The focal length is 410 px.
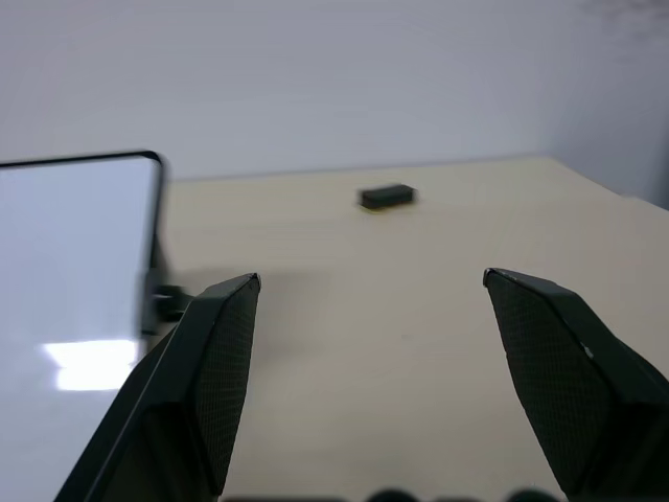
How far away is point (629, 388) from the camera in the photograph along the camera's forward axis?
0.060m

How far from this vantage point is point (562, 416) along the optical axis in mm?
72

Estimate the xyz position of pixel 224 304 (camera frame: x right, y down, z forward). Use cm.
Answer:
(-2.0, 1.0, 7.7)

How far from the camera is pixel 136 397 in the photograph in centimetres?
6.1

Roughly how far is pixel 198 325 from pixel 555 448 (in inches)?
2.66

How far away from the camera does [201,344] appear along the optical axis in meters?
0.067

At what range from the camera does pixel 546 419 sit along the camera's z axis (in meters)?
0.077

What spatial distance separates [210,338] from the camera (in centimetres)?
6.9

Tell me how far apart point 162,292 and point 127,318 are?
27mm

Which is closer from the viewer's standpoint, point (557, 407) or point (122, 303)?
point (557, 407)

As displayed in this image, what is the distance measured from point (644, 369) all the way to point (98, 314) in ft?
0.764

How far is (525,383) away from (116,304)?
0.207m

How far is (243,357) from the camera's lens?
0.087 meters

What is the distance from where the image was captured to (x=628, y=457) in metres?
0.062

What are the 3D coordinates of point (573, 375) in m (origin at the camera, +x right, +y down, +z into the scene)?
(0.041, 0.021, 0.069)

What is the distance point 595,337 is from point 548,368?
0.46 inches

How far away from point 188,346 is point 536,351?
0.065 metres

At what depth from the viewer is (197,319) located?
0.073 m

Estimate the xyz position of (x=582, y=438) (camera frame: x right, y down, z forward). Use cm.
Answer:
(4.2, 3.1, 6.7)

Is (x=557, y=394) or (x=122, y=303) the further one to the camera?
(x=122, y=303)
